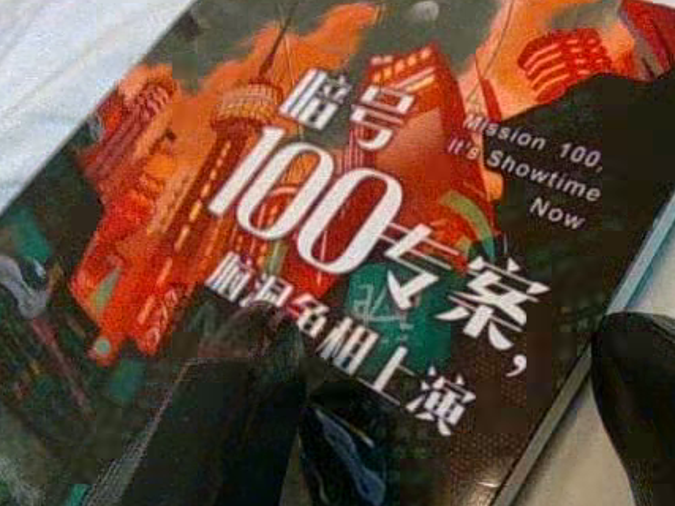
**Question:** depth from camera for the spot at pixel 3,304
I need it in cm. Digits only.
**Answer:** 15.8

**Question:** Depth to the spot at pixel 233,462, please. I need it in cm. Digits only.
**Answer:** 6.6

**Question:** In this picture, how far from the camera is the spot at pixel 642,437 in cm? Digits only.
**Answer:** 8.0

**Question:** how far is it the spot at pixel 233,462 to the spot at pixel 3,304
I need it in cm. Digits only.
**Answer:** 11.4

